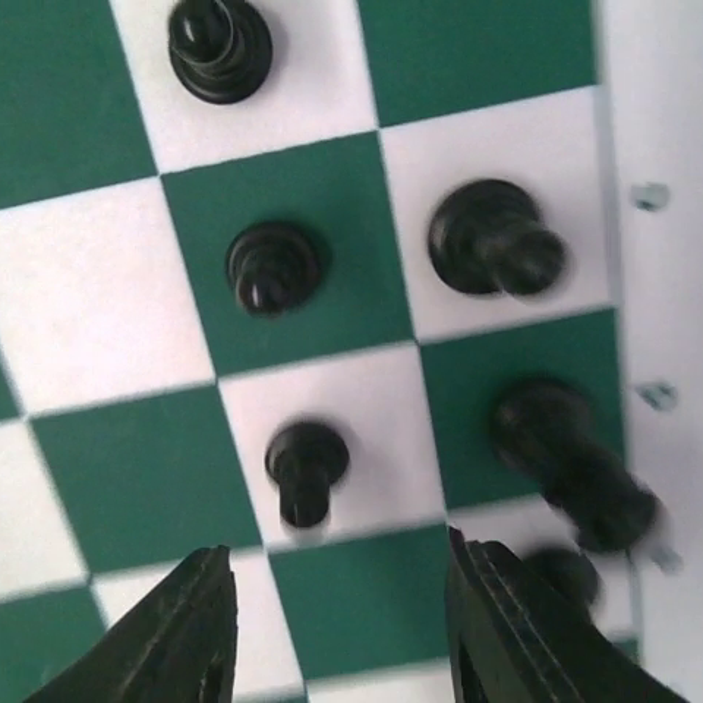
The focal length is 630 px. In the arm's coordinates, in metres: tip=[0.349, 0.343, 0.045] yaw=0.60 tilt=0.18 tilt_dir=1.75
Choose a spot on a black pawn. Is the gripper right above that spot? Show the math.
Black pawn: pixel (305, 454)
Spot straight below the gripper: (344, 492)
Gap right in the image ≈ -0.007 m
Gap up in the image ≈ 0.012 m
Image right, in the arm's axes = (cos(yaw), sin(yaw)) = (cos(0.60), sin(0.60)) = (0.825, 0.565)
Image up, in the arm's axes = (-sin(yaw), cos(yaw)) = (-0.565, 0.825)
Move = gap right × image right + gap up × image up = -0.007 × (0.825, 0.565) + 0.012 × (-0.565, 0.825) = (-0.013, 0.006) m
Goal = tip + move = (0.349, 0.343) + (-0.013, 0.006) = (0.336, 0.349) m
Distance to move = √((-0.013)² + 0.006²) = 0.014 m
Lined up (within 0.02 m)? 0.014 < 0.02, so yes
